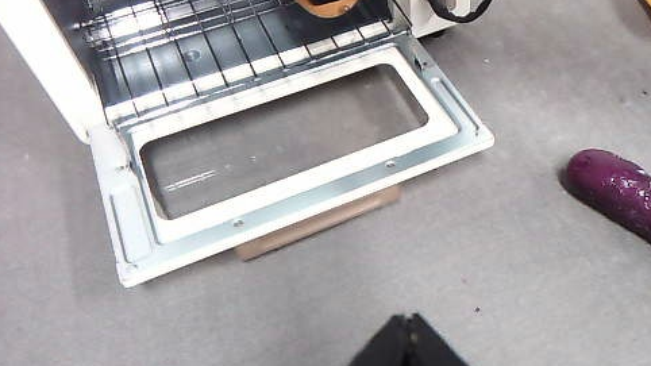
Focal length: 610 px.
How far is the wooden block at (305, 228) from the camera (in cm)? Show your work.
Real size ~ 13.9 cm
Edges: (237, 255), (400, 192)
Apparent size = sqrt((400 - 237)**2 + (255 - 192)**2) = 175 px
Distance from the camera = focal length * real size / apparent size = 610 * 13.9 / 175 = 48.5 cm
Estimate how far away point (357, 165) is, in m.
0.47
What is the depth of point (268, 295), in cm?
46.0
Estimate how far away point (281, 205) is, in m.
0.45
